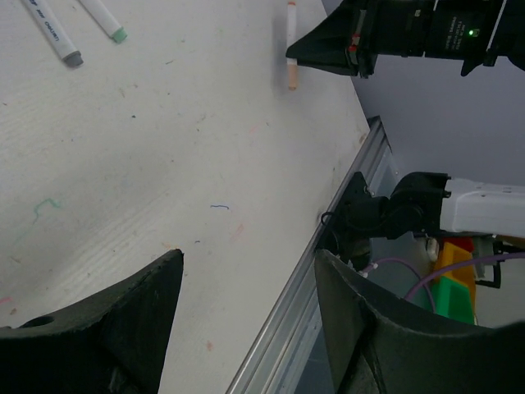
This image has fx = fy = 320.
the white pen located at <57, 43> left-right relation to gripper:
left
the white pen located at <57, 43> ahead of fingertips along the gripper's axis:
5.7in
